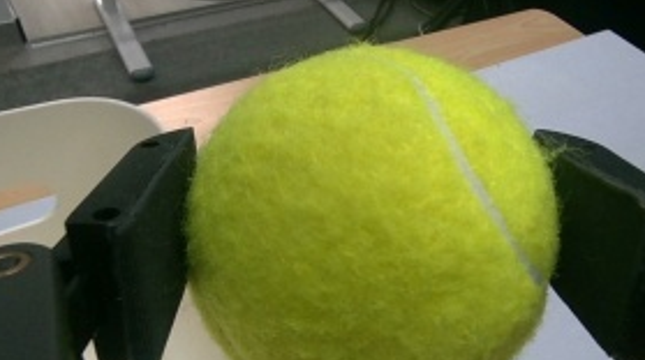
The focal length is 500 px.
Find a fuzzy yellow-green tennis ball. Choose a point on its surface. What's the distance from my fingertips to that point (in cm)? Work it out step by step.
Where the fingertips would meet: pixel (352, 186), depth ≈ 10.8 cm
Fuzzy yellow-green tennis ball: pixel (373, 222), depth ≈ 7.6 cm
Forward = object depth − fingertip depth = 7.6 − 10.8 = -3.2 cm
Right of the fingertips ≈ 0.2 cm
Down from the fingertips ≈ 0.7 cm
Total distance = √(forward² + right² + down²) = √((-3.2)² + 0.2² + 0.7²) = 3.3 cm
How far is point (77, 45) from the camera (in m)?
1.601
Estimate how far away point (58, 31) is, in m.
1.637
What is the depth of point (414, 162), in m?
0.077
